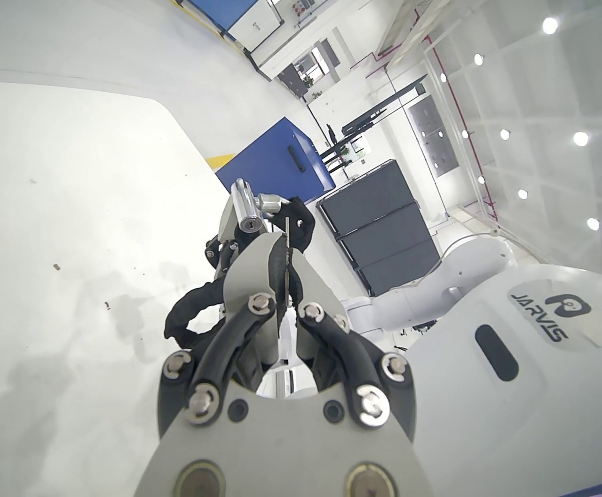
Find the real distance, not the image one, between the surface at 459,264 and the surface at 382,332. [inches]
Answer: 8.3 inches.
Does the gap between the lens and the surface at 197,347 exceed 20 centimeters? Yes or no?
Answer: No.
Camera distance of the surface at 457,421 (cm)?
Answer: 22.3 centimeters.
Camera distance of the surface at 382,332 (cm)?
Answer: 50.1 centimeters.
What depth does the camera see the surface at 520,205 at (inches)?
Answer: 179.8 inches.
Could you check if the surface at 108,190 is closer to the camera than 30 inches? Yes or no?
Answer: Yes.
